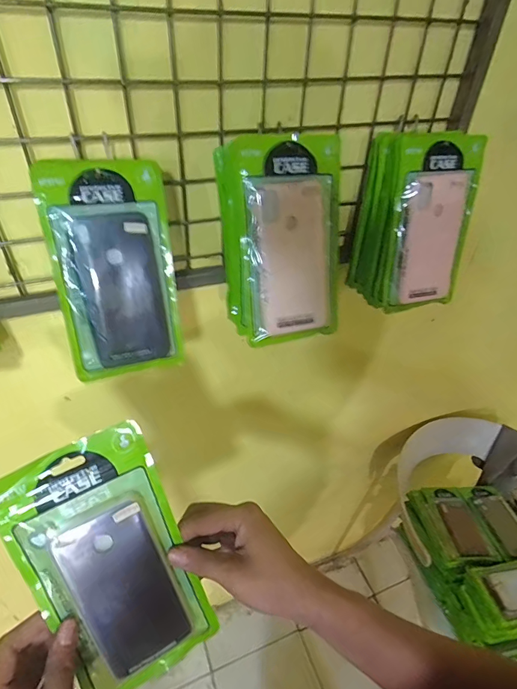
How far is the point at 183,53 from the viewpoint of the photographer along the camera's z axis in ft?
1.281

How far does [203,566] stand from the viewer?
320mm

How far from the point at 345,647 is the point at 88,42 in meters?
0.570

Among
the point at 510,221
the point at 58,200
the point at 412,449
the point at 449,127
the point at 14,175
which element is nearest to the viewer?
the point at 58,200

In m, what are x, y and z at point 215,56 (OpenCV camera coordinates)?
(-0.043, -0.291, 0.399)

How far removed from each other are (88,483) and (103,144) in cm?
33.4

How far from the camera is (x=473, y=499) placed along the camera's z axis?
1.047 metres

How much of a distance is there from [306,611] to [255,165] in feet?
1.276

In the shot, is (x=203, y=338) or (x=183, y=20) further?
(x=203, y=338)

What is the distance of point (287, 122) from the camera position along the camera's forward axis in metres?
0.466

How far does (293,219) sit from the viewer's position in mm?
405

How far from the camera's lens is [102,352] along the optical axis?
415 millimetres

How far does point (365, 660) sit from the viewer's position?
0.321m

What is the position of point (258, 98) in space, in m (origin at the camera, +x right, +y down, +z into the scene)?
(0.000, -0.272, 0.435)

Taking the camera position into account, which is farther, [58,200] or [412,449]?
[412,449]

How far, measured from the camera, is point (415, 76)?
18.72 inches

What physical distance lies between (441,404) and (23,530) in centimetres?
147.6

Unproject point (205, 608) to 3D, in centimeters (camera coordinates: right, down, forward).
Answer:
(-4.7, 23.1, 34.6)

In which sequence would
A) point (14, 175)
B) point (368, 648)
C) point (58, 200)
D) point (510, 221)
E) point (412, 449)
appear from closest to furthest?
point (368, 648), point (58, 200), point (14, 175), point (510, 221), point (412, 449)

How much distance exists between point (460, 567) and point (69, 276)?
101.5cm

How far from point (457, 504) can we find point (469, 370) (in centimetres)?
45.4

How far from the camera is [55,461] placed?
298 millimetres
